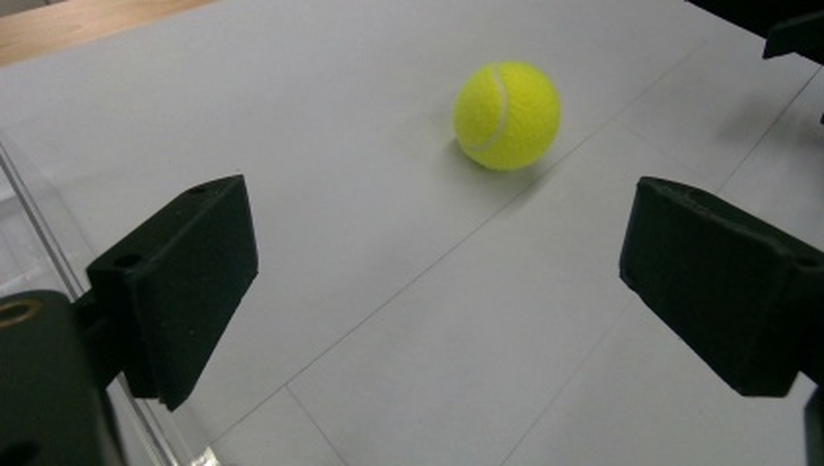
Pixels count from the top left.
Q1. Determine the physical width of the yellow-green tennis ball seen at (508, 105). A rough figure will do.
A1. 6 cm.

